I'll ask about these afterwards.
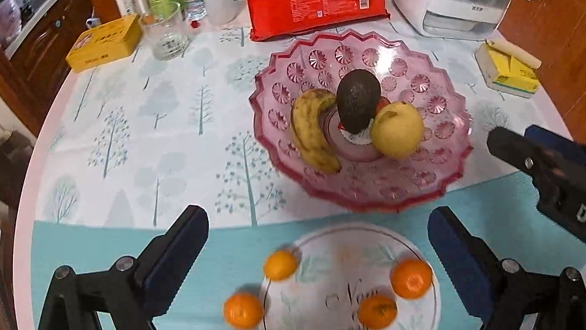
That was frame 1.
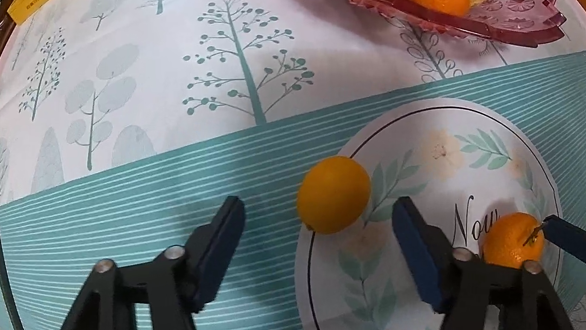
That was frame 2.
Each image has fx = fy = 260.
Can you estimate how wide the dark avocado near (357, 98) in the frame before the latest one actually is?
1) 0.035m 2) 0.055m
2
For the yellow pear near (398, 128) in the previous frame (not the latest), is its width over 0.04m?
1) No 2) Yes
2
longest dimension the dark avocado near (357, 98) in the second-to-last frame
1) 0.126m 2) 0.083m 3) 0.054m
2
